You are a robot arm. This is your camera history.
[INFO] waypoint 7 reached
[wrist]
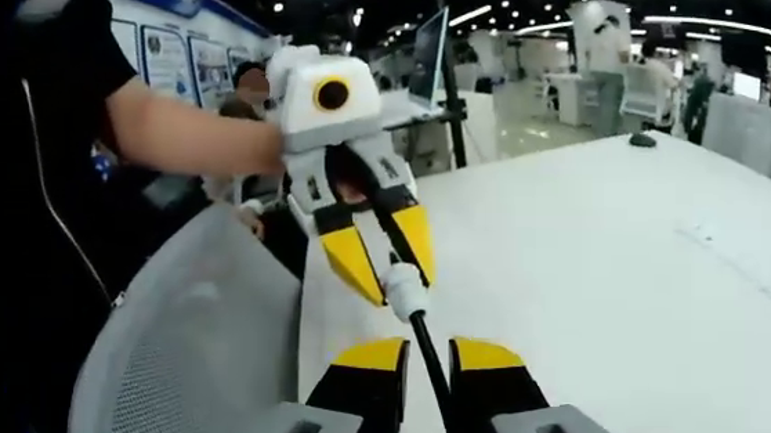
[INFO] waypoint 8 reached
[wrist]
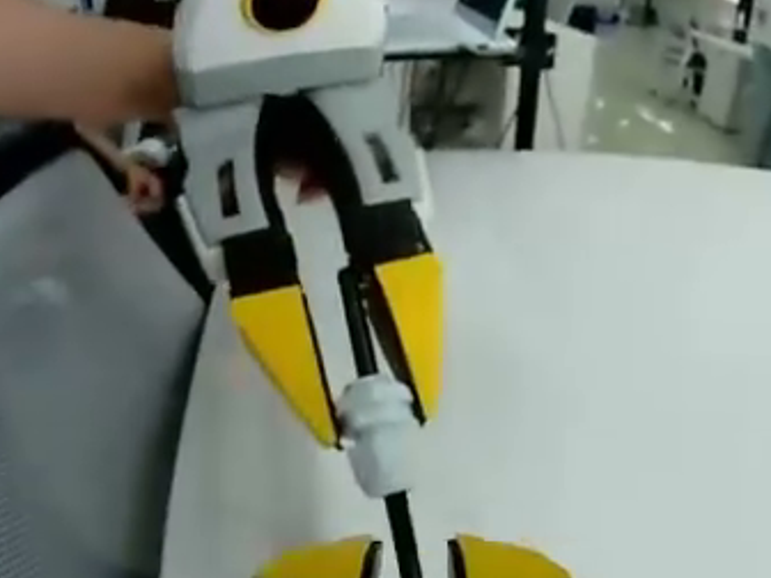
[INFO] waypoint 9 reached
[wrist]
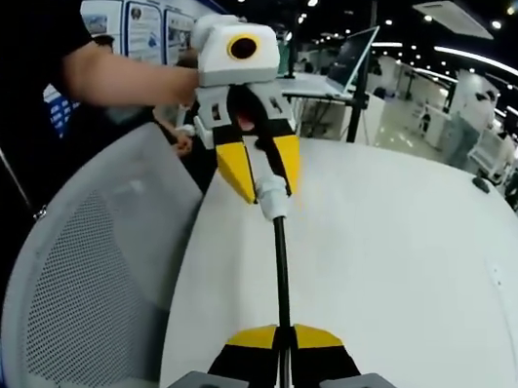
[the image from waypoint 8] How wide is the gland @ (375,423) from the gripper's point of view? 2.0 cm
